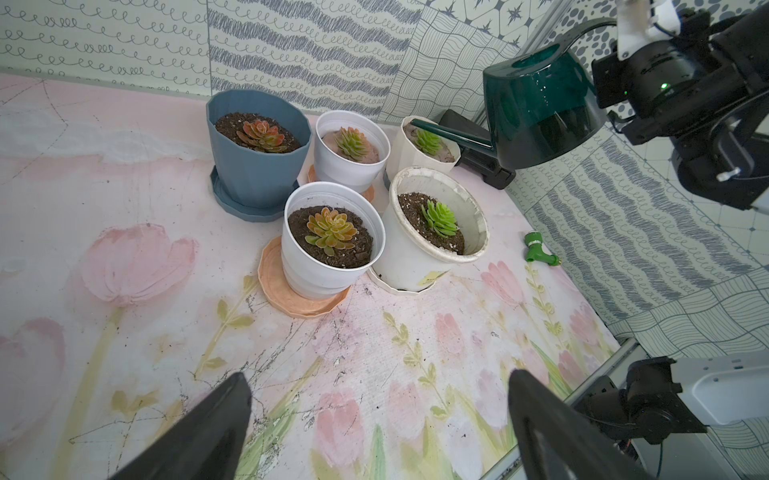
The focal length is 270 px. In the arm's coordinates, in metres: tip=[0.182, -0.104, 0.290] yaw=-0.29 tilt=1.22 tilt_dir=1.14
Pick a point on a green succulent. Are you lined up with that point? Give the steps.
Green succulent: at (439, 215)
Going straight down, the gripper lands at: (286, 453)
Offset right in the picture ≈ 0.154 m
Offset up in the picture ≈ 0.269 m
Picture right, in the arm's axes = (cos(yaw), sin(yaw)) = (cos(-0.29), sin(-0.29)) = (0.958, -0.286)
Picture up, in the arm's axes = (-sin(yaw), cos(yaw)) = (0.286, 0.958)
Move = offset right × picture right + offset up × picture up = 0.154 × (0.958, -0.286) + 0.269 × (0.286, 0.958) = (0.224, 0.214) m
Target = tip + move = (0.182, -0.104) + (0.224, 0.214) = (0.406, 0.110) m
Length of the move = √(0.224² + 0.214²) = 0.310 m
Lined up (within 0.02 m)? 0.310 ≥ 0.02, so no
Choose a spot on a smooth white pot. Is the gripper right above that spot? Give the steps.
Smooth white pot: at (316, 281)
Going straight down, the gripper lands at: (286, 453)
Offset right in the picture ≈ -0.008 m (as if seen from straight overhead; perspective puts the point's pixel right of the landing spot)
Offset up in the picture ≈ 0.146 m
Picture right, in the arm's axes = (cos(yaw), sin(yaw)) = (cos(-0.29), sin(-0.29)) = (0.958, -0.286)
Picture up, in the arm's axes = (-sin(yaw), cos(yaw)) = (0.286, 0.958)
Move = offset right × picture right + offset up × picture up = -0.008 × (0.958, -0.286) + 0.146 × (0.286, 0.958) = (0.034, 0.142) m
Target = tip + move = (0.182, -0.104) + (0.034, 0.142) = (0.216, 0.038) m
Length of the move = √(0.034² + 0.142²) = 0.146 m
Lined up (within 0.02 m)? 0.146 ≥ 0.02, so no
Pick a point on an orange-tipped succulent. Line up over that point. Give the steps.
Orange-tipped succulent: at (329, 225)
Going straight down, the gripper lands at: (286, 453)
Offset right in the picture ≈ -0.007 m (as if seen from straight overhead; perspective puts the point's pixel right of the landing spot)
Offset up in the picture ≈ 0.201 m
Picture right, in the arm's axes = (cos(yaw), sin(yaw)) = (cos(-0.29), sin(-0.29)) = (0.958, -0.286)
Picture up, in the arm's axes = (-sin(yaw), cos(yaw)) = (0.286, 0.958)
Move = offset right × picture right + offset up × picture up = -0.007 × (0.958, -0.286) + 0.201 × (0.286, 0.958) = (0.051, 0.195) m
Target = tip + move = (0.182, -0.104) + (0.051, 0.195) = (0.233, 0.091) m
Length of the move = √(0.051² + 0.195²) = 0.202 m
Lined up before moving (within 0.02 m)? 0.202 ≥ 0.02, so no
